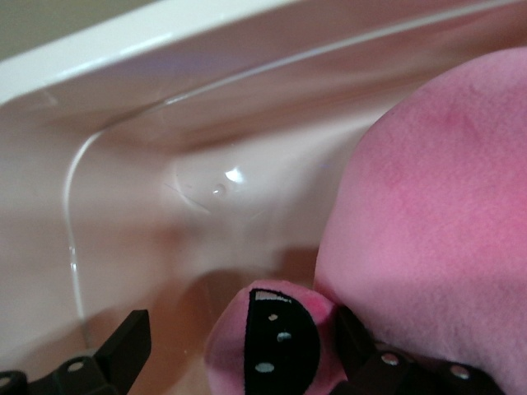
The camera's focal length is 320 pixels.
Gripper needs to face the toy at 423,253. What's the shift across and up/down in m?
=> 0.066 to the right, 0.047 up
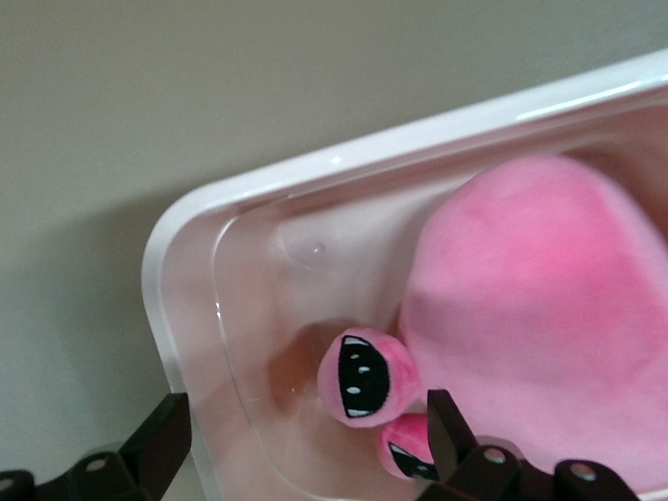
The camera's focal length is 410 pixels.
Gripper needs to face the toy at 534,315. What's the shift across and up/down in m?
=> 0.104 to the right, 0.027 up
